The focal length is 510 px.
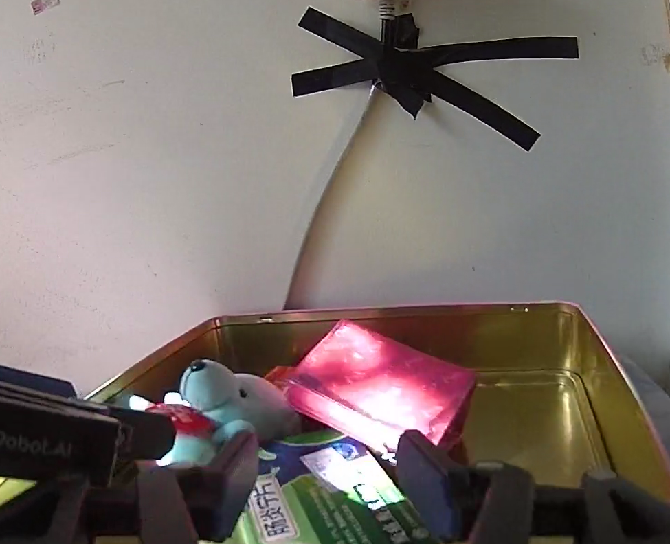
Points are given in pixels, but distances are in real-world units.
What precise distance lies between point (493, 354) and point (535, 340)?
35 millimetres

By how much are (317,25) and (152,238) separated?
22.3 cm

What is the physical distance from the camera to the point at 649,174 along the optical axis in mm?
378

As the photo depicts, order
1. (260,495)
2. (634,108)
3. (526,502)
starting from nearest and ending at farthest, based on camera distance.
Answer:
(526,502), (260,495), (634,108)

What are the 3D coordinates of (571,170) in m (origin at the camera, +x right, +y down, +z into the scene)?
(0.193, -0.086, 0.384)

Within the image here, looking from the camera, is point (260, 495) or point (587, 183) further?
point (587, 183)

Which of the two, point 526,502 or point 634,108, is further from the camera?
point 634,108

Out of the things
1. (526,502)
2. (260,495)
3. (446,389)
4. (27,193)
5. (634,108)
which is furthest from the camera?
(27,193)

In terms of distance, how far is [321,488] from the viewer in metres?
0.24

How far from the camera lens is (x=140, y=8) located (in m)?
0.37

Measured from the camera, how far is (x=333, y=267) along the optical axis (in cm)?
41.9

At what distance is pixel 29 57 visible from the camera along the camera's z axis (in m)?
0.38

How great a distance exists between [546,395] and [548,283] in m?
0.11

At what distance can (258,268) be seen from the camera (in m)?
0.42

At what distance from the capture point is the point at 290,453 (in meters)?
0.27

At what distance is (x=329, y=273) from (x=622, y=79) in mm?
302

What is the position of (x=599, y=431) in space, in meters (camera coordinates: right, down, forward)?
(0.165, 0.096, 0.278)

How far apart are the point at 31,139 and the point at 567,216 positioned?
478 millimetres

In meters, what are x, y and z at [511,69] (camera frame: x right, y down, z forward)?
(0.139, -0.164, 0.368)

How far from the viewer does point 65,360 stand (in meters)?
0.46

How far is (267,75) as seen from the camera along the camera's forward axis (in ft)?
1.26

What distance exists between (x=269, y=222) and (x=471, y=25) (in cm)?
22.8

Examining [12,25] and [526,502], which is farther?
[12,25]
